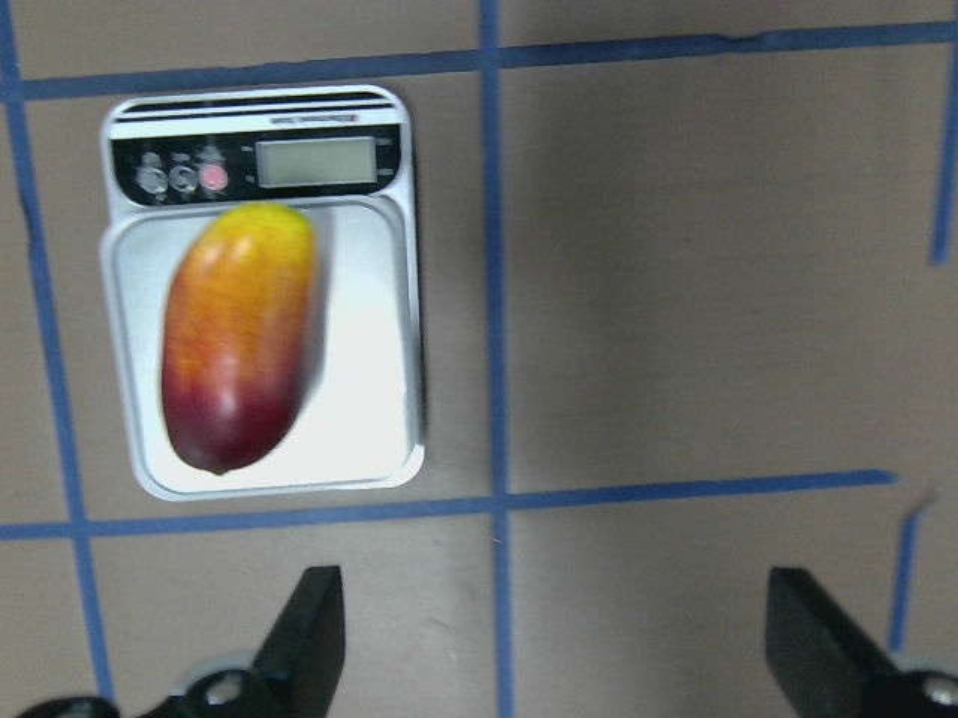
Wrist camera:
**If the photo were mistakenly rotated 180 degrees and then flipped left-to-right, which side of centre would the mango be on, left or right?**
Left

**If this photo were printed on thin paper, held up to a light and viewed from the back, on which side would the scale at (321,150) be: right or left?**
Right

